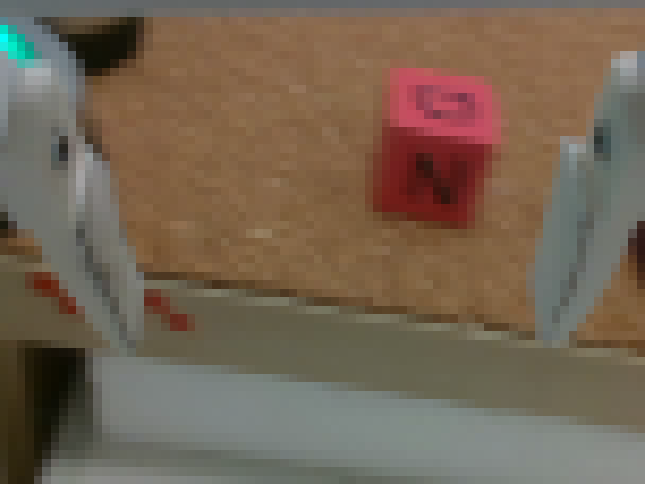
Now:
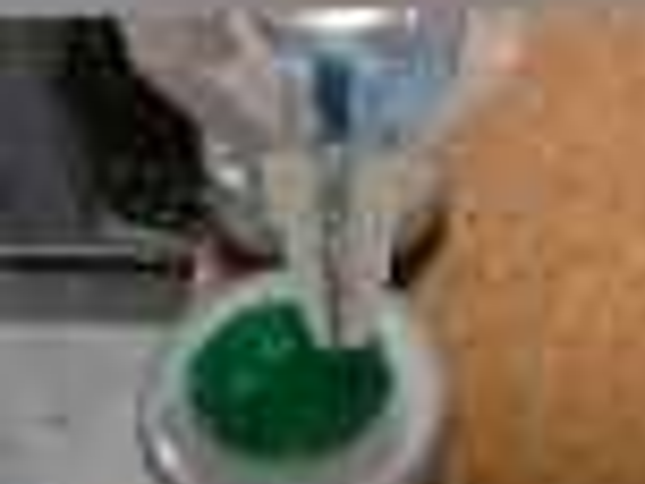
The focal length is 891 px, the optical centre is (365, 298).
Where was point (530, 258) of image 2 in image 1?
[211, 80]
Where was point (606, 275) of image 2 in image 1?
[266, 99]
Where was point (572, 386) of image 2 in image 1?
[215, 158]
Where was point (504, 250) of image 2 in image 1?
[193, 72]
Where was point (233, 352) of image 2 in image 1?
out of view
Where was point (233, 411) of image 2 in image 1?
out of view
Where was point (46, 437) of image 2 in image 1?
out of view
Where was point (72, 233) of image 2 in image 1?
out of view
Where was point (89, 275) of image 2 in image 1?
out of view
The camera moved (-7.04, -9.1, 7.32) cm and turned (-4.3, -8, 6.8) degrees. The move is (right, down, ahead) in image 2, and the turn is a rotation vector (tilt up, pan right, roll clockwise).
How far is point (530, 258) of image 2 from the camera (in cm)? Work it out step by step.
Same point in image 1: (211, 80)
Lens distortion: small
With the camera's turn undone = (211, 80) rotated by (4.3, 8, -6.8) degrees = (306, 25)
Disparity in y = 25 − 258 = -233 px
Pixels from centre = 25 − 298 = -273 px
Depth = (focal length × move down − pixels from centre × move ahead) ÷ disparity = (891 × (-9.1) − (-273) × 7.32) ÷ (-233) = (-8108.1 − (-1998.36)) ÷ (-233) = -6109.74 ÷ (-233) = 26.2 cm
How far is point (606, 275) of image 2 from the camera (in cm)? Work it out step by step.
Same point in image 1: (266, 99)
Lens distortion: small
With the camera's turn undone = (266, 99) rotated by (4.3, 8, -6.8) degrees = (363, 35)
Disparity in x = 363 − 606 = -243 px
Pixels from centre = 363 − 365 = -2 px
Depth = (focal length × move right − pixels from centre × move ahead) ÷ disparity = (891 × (-7.04) − (-2) × 7.32) ÷ (-243) = (-6272.64 − (-14.64)) ÷ (-243) = -6258 ÷ (-243) = 25.8 cm
